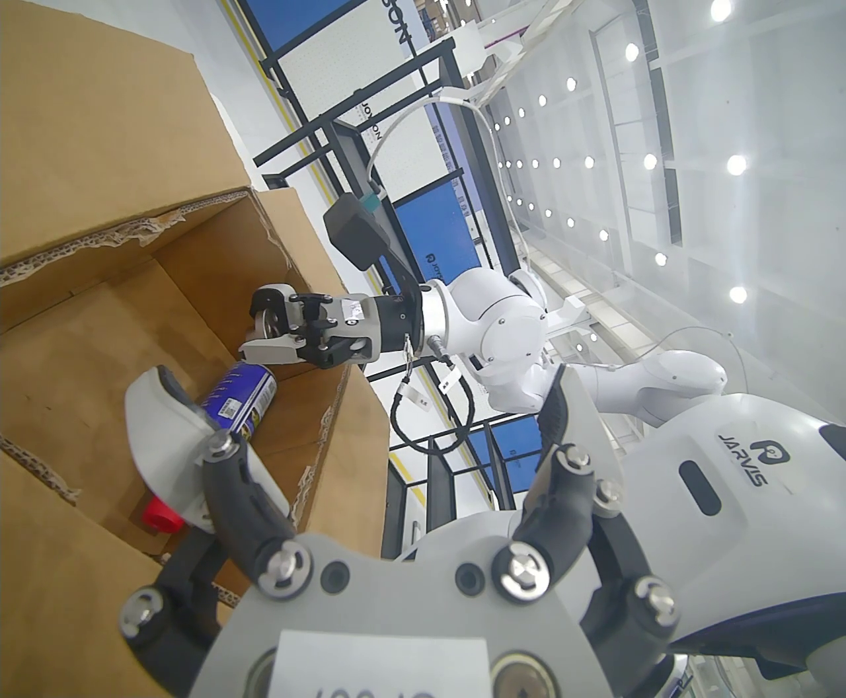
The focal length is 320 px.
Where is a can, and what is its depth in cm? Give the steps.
Pixel: (239, 400)
Opposite edges: (218, 383), (266, 410)
Span in the image = √((266 - 218)² + (410 - 383)²) = 55 px
True span ≈ 6.0 cm
Depth = focal length × true span / span in the image = 320 × 6.0 / 55 = 34.9 cm
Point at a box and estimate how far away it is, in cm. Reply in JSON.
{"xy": [130, 231], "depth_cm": 18.0}
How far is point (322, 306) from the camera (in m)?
0.300
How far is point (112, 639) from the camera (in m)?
0.102
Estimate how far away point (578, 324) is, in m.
5.510
